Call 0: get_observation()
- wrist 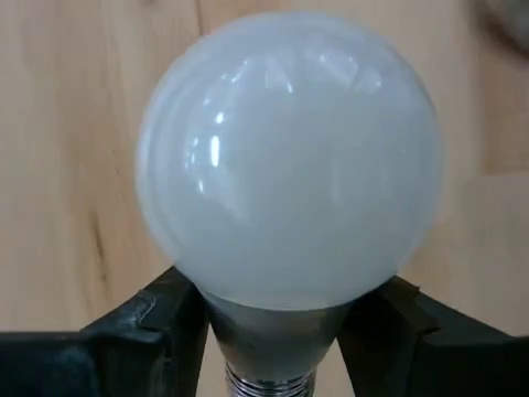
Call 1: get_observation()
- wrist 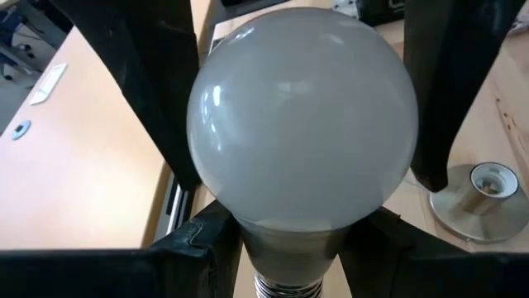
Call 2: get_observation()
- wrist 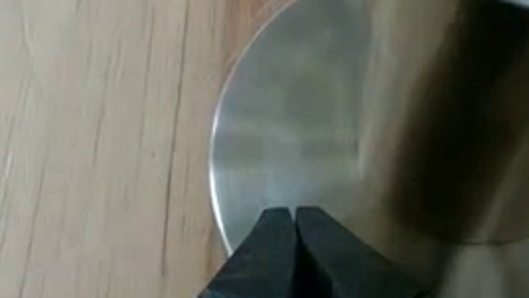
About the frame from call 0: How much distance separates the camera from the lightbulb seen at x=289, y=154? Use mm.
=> Approx. 57 mm
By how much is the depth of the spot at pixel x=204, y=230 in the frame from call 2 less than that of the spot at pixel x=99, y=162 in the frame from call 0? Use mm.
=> 50 mm
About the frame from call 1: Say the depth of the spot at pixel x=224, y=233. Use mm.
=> Approx. 69 mm
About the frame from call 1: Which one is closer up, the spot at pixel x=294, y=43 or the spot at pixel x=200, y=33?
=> The spot at pixel x=294, y=43
